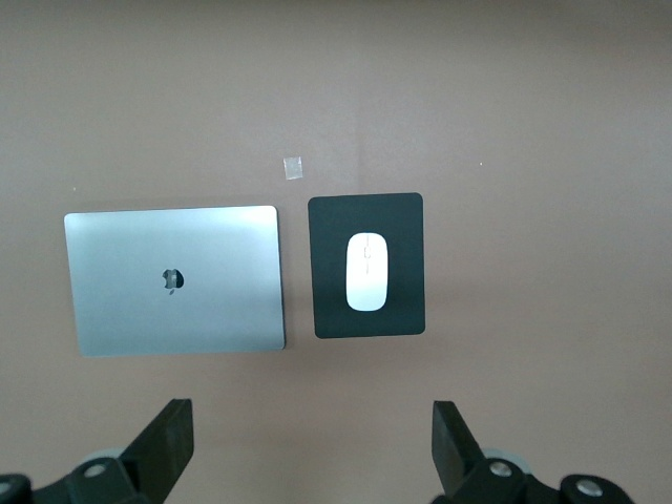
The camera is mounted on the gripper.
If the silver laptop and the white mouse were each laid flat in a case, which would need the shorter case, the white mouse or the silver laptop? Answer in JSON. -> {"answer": "the white mouse"}
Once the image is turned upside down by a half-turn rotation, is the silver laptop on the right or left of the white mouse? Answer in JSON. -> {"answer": "right"}
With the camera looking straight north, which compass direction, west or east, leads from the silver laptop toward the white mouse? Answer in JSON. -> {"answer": "east"}
